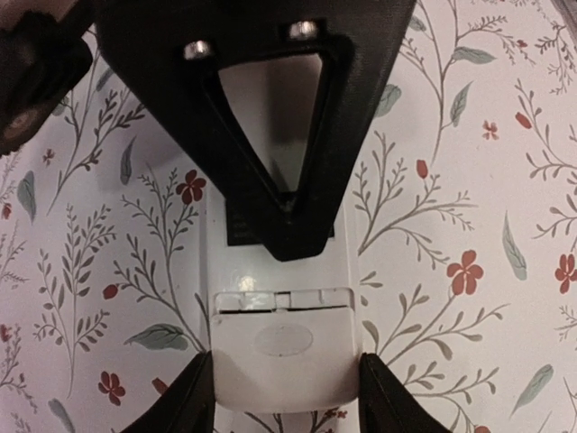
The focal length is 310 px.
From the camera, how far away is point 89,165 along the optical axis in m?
0.138

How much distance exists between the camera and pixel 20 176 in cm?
14.4

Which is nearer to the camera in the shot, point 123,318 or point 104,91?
point 123,318

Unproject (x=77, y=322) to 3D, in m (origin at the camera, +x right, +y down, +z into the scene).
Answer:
(-0.103, 0.055, 0.122)

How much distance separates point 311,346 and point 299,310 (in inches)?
0.50

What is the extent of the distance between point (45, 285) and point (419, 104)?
212 millimetres

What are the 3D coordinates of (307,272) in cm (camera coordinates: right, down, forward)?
(0.7, 2.0, 10.0)

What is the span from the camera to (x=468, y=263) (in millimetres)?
112

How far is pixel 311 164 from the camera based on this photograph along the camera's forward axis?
76 millimetres

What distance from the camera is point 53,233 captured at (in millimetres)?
133

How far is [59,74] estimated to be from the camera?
0.067 metres

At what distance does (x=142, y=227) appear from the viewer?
5.05 inches

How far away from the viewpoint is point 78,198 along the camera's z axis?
135 mm

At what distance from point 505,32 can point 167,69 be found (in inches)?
7.65

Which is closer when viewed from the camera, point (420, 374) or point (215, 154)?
point (215, 154)

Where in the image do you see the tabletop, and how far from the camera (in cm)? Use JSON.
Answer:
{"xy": [469, 162], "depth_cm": 12.0}

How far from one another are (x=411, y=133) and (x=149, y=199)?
0.121 m

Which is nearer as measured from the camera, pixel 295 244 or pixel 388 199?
pixel 295 244
